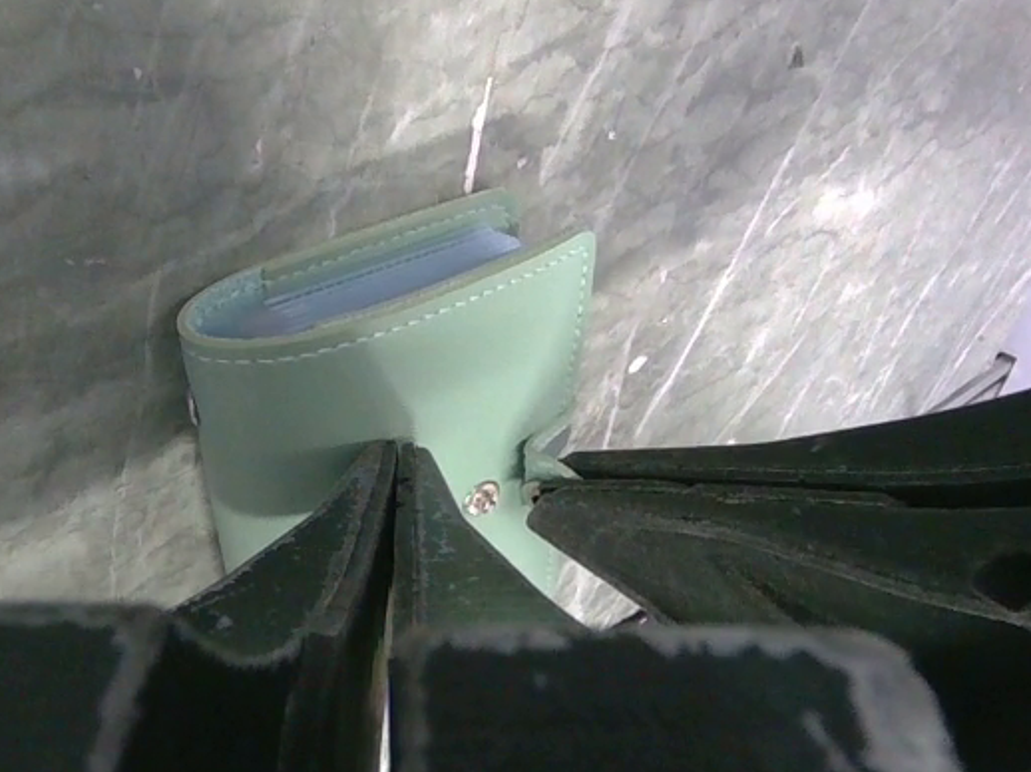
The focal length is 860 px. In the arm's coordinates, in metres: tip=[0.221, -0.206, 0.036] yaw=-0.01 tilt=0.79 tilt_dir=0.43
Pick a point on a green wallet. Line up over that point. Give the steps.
Green wallet: pixel (442, 369)
Where the gripper would land: (300, 388)
Error right in the image ≈ 0.009 m
Error up in the image ≈ 0.016 m
Image right, in the arm's axes = (cos(yaw), sin(yaw)) = (cos(-0.01), sin(-0.01)) = (1.000, -0.010)
Image up, in the arm's axes = (-sin(yaw), cos(yaw)) = (0.010, 1.000)
Move = error right × image right + error up × image up = 0.009 × (1.000, -0.010) + 0.016 × (0.010, 1.000) = (0.009, 0.016) m
New position = tip + move = (0.221, -0.206) + (0.009, 0.016) = (0.230, -0.190) m
Distance to move = √(0.009² + 0.016²) = 0.018 m
Lined up before moving (within 0.02 m)? 0.018 < 0.02, so yes
